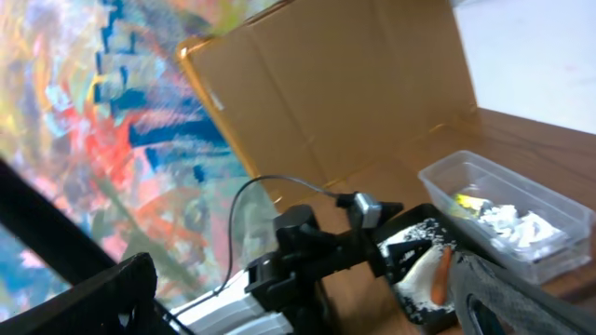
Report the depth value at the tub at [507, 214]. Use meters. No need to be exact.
0.59 meters
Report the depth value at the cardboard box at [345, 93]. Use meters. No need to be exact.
0.99 meters
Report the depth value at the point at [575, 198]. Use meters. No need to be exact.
0.59 meters
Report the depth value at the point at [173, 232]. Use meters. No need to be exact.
1.08 meters
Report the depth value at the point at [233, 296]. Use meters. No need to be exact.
0.48 meters
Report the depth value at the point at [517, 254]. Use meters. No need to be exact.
0.47 meters
